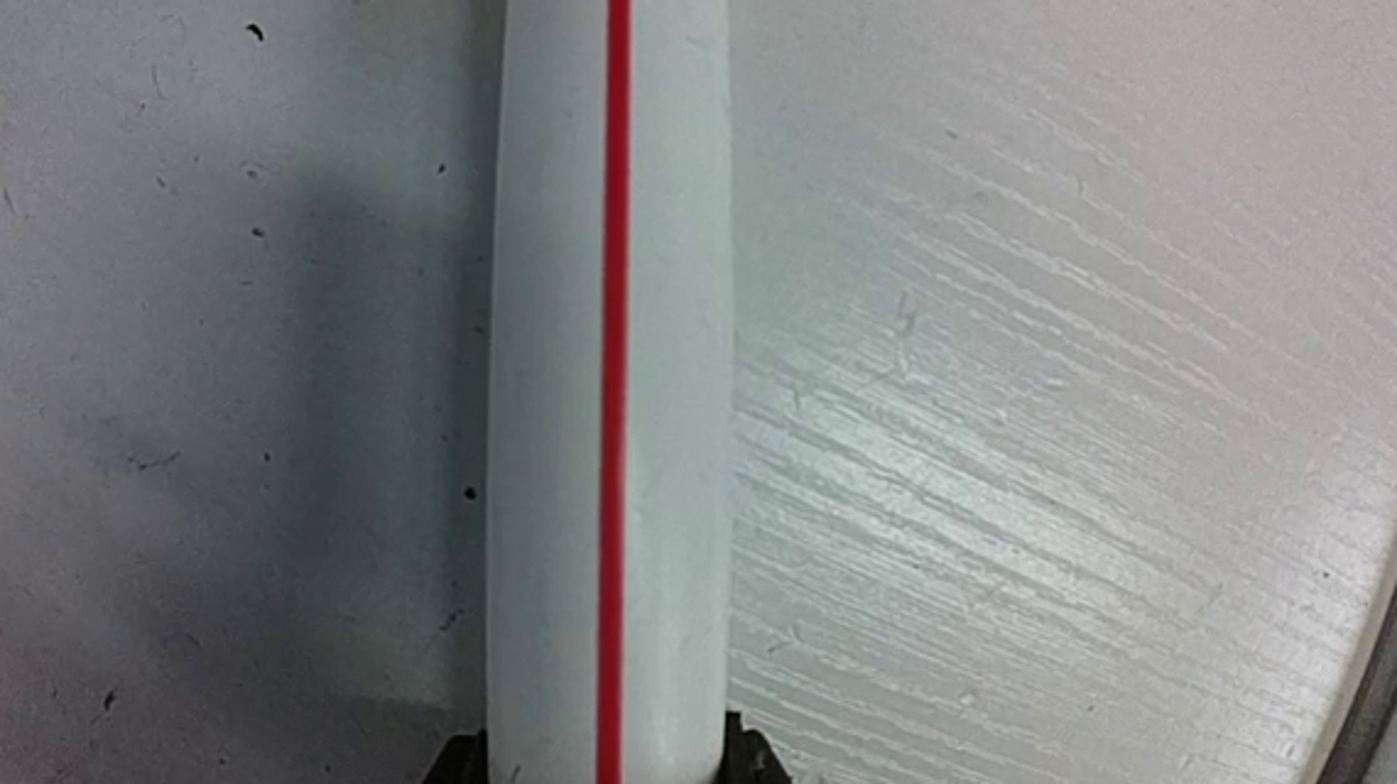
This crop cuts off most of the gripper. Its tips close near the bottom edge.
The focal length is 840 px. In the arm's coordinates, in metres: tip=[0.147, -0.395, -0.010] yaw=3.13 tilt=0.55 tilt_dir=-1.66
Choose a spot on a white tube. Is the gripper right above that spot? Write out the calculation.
White tube: pixel (577, 378)
Spot straight below the gripper: (616, 760)
Error right in the picture ≈ -0.004 m
Error up in the picture ≈ 0.047 m
Picture right, in the arm's axes = (cos(yaw), sin(yaw)) = (cos(3.13), sin(3.13)) = (-1.000, 0.012)
Picture up, in the arm's axes = (-sin(yaw), cos(yaw)) = (-0.012, -1.000)
Move = error right · picture right + error up · picture up = -0.004 · (-1.000, 0.012) + 0.047 · (-0.012, -1.000) = (0.003, -0.047) m
Goal = tip + move = (0.147, -0.395) + (0.003, -0.047) = (0.150, -0.442) m
Distance to move = √(0.003² + (-0.047)²) = 0.047 m
Lined up (within 0.02 m)? 0.047 ≥ 0.02, so no
